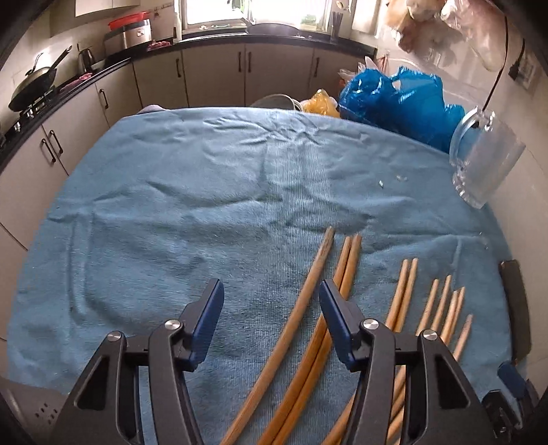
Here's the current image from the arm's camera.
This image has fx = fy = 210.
What's the distance between the surface at (278, 271) and the surface at (321, 258)?
A: 9 mm
B: 33 mm
C: 17 mm
-> B: 33 mm
Is it the surface at (422, 178) or the surface at (112, 324) that's farther from the camera?
A: the surface at (112, 324)
B: the surface at (422, 178)
-> B: the surface at (422, 178)
Say which is more distant from the camera: the surface at (299, 311) or the surface at (126, 85).
A: the surface at (126, 85)
B: the surface at (299, 311)
-> A: the surface at (126, 85)
I'm trying to tell which is farther from the camera, the surface at (228, 194) or the surface at (321, 258).
A: the surface at (321, 258)
B: the surface at (228, 194)
-> B: the surface at (228, 194)
Estimate the distance between the camera and the surface at (278, 271).
A: 148 mm
B: 72 mm
-> A: 148 mm
